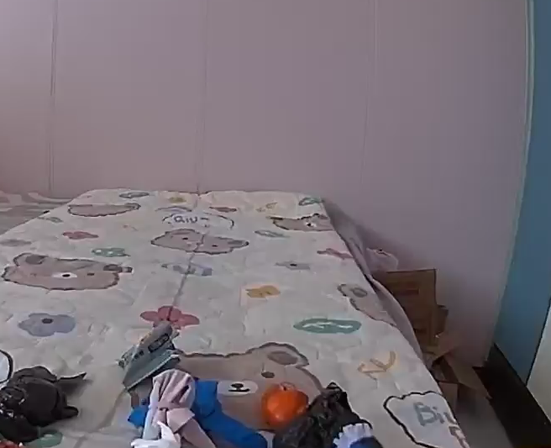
farther one between pixel <274, 262> and pixel <64, 54> ... pixel <64, 54>
pixel <494, 418> camera range (meters) ... 1.69
pixel <173, 129> depth value (meters) ... 1.88
depth reading for pixel <252, 40> (meters) ... 1.80
